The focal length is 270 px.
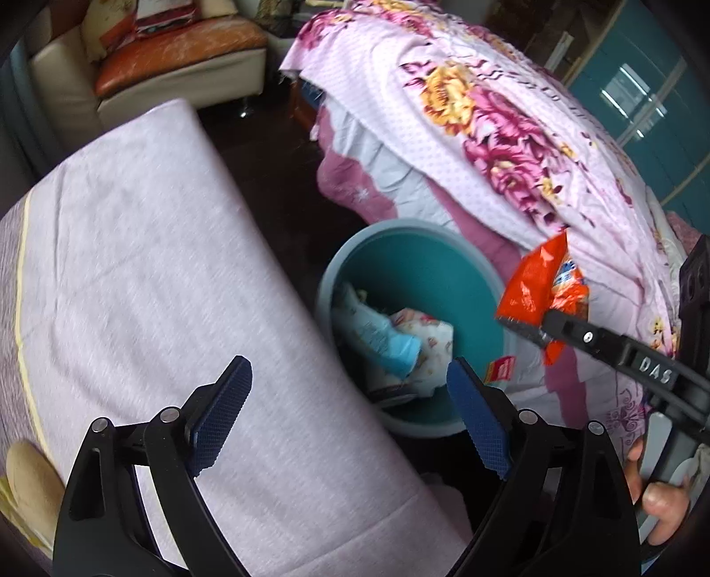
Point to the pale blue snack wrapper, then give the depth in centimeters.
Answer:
[382,337], 27.7 centimeters

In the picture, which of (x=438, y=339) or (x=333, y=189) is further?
(x=333, y=189)

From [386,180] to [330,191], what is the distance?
0.163m

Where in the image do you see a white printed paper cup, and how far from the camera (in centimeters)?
(428, 337), 33.6 centimeters

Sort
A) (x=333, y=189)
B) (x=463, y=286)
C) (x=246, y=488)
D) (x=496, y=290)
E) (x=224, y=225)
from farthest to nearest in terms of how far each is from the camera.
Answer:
(x=333, y=189) > (x=463, y=286) > (x=496, y=290) > (x=224, y=225) > (x=246, y=488)

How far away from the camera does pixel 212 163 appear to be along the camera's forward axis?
0.707 feet

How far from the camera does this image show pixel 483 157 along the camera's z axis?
11.21 inches

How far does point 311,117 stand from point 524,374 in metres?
0.822

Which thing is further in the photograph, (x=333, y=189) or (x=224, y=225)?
(x=333, y=189)

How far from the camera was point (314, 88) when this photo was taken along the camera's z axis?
19.75 inches

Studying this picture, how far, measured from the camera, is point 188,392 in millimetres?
142

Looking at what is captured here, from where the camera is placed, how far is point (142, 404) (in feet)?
0.424

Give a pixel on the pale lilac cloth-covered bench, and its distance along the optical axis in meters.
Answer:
(155, 275), 0.164 meters

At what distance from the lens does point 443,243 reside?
32.1 cm

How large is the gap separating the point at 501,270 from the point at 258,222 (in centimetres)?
71.8

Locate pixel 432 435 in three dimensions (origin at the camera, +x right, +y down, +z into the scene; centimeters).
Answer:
(7.8, 13.4, 21.8)

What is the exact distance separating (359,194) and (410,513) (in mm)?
585

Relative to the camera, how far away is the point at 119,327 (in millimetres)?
142

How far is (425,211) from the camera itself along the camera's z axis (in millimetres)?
436

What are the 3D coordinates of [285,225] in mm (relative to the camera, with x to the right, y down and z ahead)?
(-199, -205, 838)

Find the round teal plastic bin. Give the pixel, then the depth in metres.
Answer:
[444, 284], 0.369 metres

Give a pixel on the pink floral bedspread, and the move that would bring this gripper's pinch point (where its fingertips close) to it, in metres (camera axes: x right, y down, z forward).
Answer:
[510,133], offset (0.211, -0.236, 0.133)
